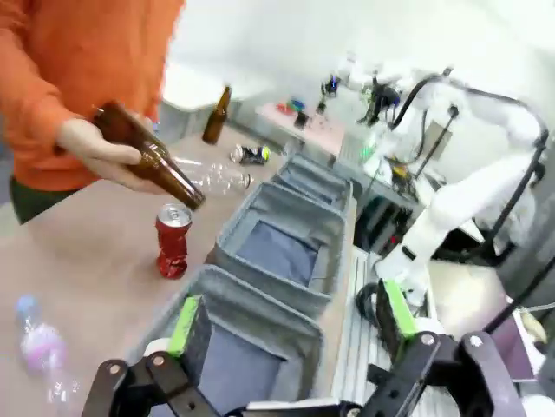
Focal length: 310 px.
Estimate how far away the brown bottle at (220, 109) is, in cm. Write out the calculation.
Physical size: about 19.2 cm
Opposite edges: (207, 143), (230, 87)
Size in the image = sqrt((230 - 207)^2 + (143 - 87)^2) = 61 px
Depth = focal length * physical size / size in the image = 310 * 19.2 / 61 = 97.6 cm
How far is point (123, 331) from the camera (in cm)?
39.0
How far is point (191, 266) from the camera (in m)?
0.551
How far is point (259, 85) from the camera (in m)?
2.555
